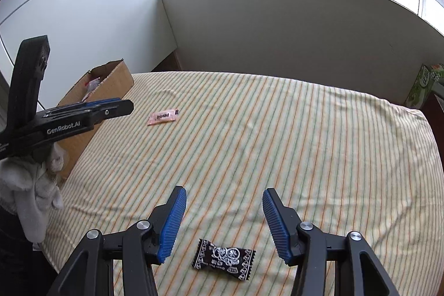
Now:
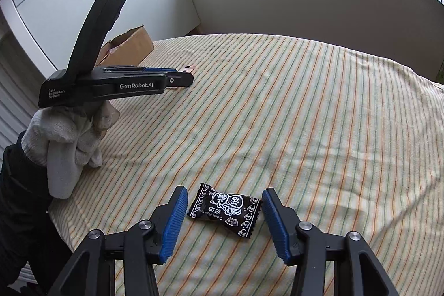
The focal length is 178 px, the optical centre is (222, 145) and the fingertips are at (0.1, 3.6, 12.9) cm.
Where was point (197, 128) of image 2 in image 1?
[189, 184]
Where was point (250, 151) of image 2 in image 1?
[240, 207]
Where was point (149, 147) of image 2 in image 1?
[145, 202]
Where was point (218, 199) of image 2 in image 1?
[219, 253]
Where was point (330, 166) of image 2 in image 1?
[310, 215]
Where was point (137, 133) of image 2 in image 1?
[129, 185]
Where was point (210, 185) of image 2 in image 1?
[208, 240]
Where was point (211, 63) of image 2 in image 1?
[195, 110]
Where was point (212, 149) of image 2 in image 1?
[205, 206]
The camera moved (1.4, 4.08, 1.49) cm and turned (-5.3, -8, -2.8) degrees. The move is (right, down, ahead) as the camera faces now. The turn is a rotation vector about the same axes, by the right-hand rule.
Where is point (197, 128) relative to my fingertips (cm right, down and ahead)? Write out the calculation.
Match in image 1: (189, 184)
Lens distortion: small
Without the rotation = (189, 184) rotated by (5.3, 8, 2.8) degrees = (213, 166)
Shift in y = 166 − 128 = 38 px
Pixels from centre = 166 − 145 = 21 px
Depth = (focal length × move down − pixels from centre × move ahead) ÷ shift = (178 × 4.08 − 21 × 1.49) ÷ 38 = (726.24 − 31.29) ÷ 38 = 694.95 ÷ 38 = 18.3 cm
Right of the camera = (x − centre x) × depth ÷ focal length = (197 − 222) × 18.3 ÷ 178 = -2.6 cm
Down from the camera = (y − centre y) × depth ÷ focal length = (128 − 145) × 18.3 ÷ 178 = -1.7 cm
From the fingertips = (right, down, depth) − fingertips = (-2.6, -1.7, 18.3) − (0.1, 3.6, 12.9) = (-2.7, -5.3, 5.4) cm
Between the fingers? no
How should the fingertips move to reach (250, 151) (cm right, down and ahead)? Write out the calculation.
Match in image 1: (240, 207)
Lens distortion: too large to triangulate
Depth by eye ≈ 14.8 cm
Right of the camera = (x − centre x) × depth ÷ focal length = (250 − 222) × 14.8 ÷ 178 = 2.3 cm
Down from the camera = (y − centre y) × depth ÷ focal length = (151 − 145) × 14.8 ÷ 178 = 0.5 cm
From the fingertips = (right, down, depth) − fingertips = (2.3, 0.5, 14.8) − (0.1, 3.6, 12.9) = (2.2, -3.1, 1.9) cm
Between the fingers? no
